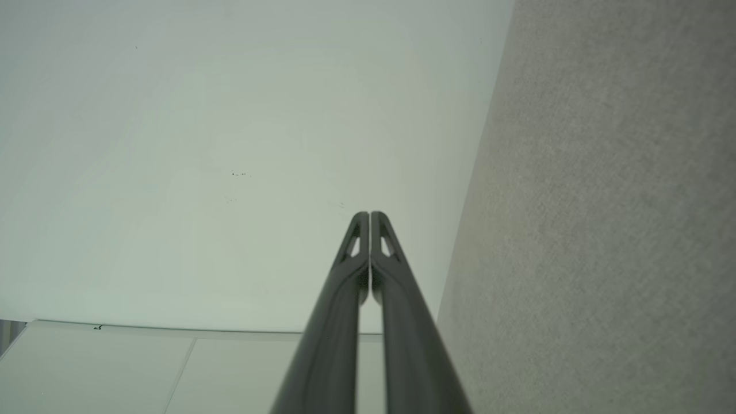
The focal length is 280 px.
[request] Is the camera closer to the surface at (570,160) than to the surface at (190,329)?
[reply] yes
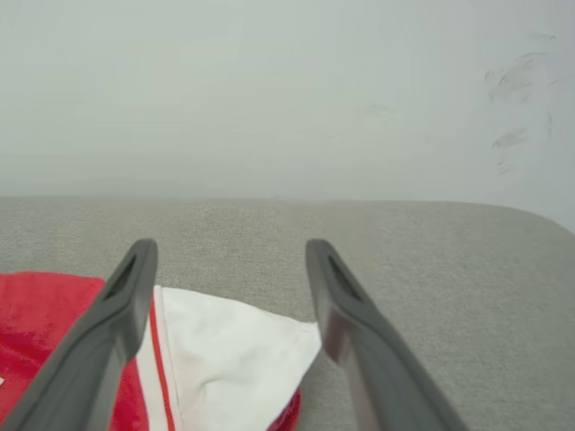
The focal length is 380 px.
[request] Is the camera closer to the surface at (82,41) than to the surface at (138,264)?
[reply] no
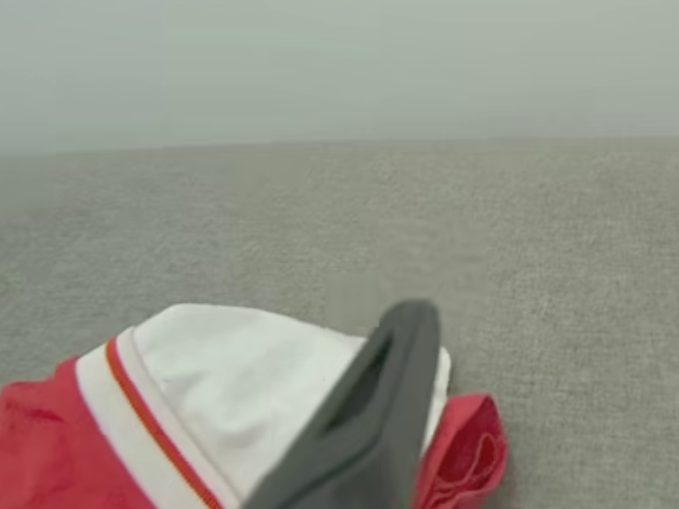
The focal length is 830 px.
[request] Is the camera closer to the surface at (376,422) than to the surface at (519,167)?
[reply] yes
